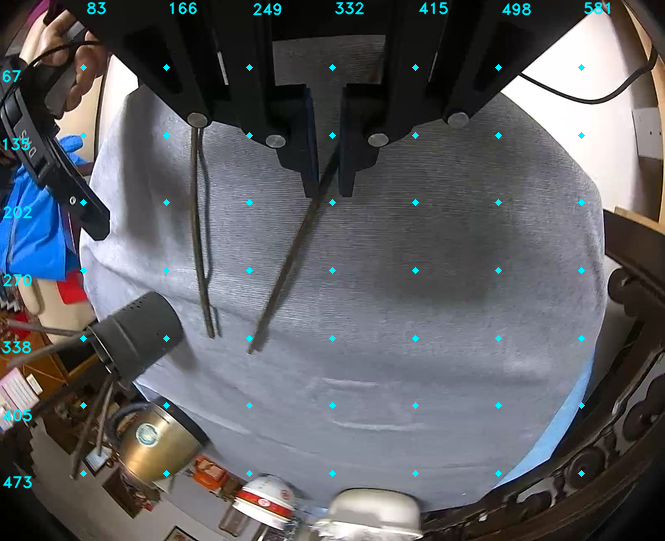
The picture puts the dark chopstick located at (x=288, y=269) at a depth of 17.6 cm.
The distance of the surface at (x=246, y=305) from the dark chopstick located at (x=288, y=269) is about 5.8 cm.
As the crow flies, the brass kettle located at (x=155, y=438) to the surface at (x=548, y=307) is 60.7 cm.
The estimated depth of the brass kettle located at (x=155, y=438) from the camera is 30.2 cm.
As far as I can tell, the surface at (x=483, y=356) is 15.2 cm from the camera.
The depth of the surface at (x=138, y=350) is 19.1 cm.
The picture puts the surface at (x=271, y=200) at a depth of 16.2 cm.
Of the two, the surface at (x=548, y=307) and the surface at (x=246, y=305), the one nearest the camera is the surface at (x=548, y=307).
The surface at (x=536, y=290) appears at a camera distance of 12.4 cm.
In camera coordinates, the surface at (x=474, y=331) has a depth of 14.8 cm.
